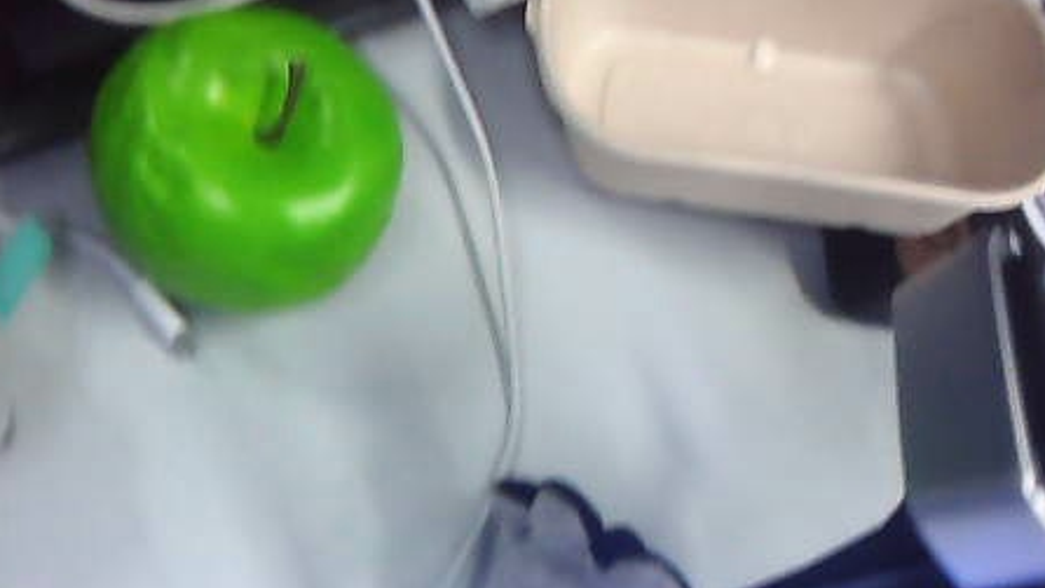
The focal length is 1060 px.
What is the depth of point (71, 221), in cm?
30.6
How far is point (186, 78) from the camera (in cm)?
26.2
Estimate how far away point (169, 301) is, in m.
0.31
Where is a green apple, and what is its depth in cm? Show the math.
Position in the image: (247, 132)
Endpoints: (94, 182), (402, 135)
Size in the image = sqrt((402 - 94)^2 + (182 - 135)^2) = 312 px
Physical size: about 8.0 cm
Distance = focal length * physical size / size in the image = 1060 * 8.0 / 312 = 27.2 cm
